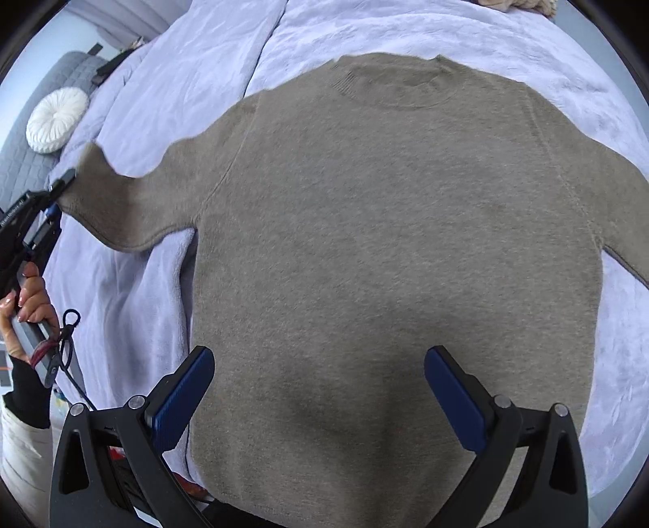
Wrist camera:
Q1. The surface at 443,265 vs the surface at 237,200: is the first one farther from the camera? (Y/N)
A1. N

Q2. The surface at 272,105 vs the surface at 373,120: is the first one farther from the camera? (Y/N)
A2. Y

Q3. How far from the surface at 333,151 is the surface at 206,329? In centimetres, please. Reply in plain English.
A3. It comes to 21 centimetres.

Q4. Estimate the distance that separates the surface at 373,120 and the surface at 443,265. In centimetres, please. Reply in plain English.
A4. Close to 15 centimetres.

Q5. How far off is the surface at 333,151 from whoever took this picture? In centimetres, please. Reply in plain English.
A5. 21 centimetres, roughly.

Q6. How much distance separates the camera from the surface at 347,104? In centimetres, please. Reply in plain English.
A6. 21 centimetres or so.

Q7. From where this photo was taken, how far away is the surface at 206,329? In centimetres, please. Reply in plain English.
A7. Roughly 23 centimetres from the viewpoint.

